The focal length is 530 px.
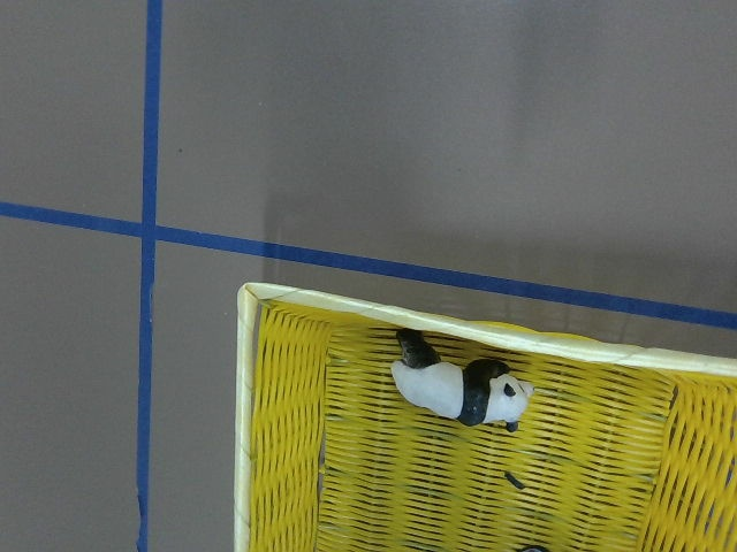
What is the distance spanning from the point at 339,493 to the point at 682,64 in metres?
0.34

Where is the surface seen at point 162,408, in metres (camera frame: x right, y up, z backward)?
(-0.152, -0.100, -0.394)

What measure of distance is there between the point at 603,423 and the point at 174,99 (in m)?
0.34

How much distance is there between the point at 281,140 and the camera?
33.5cm

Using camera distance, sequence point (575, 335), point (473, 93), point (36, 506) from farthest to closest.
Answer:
1. point (36, 506)
2. point (575, 335)
3. point (473, 93)

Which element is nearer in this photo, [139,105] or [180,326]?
[139,105]

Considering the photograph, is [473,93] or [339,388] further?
[339,388]

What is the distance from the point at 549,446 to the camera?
34.8 cm

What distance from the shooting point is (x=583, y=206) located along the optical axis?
1.038 feet

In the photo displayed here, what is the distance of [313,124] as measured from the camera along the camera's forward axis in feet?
1.08

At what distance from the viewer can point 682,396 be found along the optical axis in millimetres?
320

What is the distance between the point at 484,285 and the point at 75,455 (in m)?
0.34

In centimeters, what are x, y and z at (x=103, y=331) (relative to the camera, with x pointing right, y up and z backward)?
(-19.3, -4.2, -38.6)

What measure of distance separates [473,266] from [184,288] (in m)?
0.20

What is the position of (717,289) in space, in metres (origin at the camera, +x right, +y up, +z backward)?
(0.208, -0.009, -0.315)

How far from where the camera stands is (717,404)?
0.973 ft

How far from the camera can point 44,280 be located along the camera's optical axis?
0.38m

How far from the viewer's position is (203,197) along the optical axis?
352mm

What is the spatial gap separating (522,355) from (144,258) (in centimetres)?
26.2

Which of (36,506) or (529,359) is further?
(36,506)

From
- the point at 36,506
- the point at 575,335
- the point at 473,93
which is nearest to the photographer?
the point at 473,93

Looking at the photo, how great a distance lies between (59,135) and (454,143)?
0.26 m

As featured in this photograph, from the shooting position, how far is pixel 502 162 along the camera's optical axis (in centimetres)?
31.8
